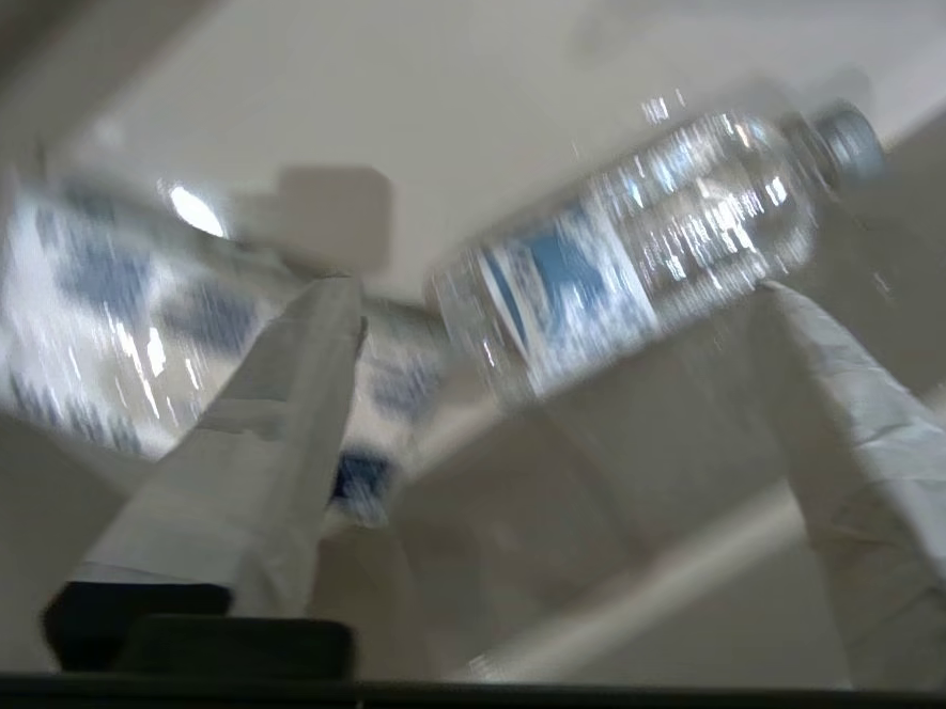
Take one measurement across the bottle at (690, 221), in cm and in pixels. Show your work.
Physical size ≈ 19.3 cm
Edges: (454, 342), (872, 130)
Size in the image = sqrt((872 - 454)^2 + (342 - 130)^2) = 469 px
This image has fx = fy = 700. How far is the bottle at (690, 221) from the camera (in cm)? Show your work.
Depth = focal length * physical size / size in the image = 700 * 19.3 / 469 = 28.8 cm
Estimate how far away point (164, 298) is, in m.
0.299
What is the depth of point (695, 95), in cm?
33.0
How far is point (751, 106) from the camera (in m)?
0.334
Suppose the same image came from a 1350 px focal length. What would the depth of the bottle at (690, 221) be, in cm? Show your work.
Depth = focal length * physical size / size in the image = 1350 * 19.3 / 469 = 55.6 cm
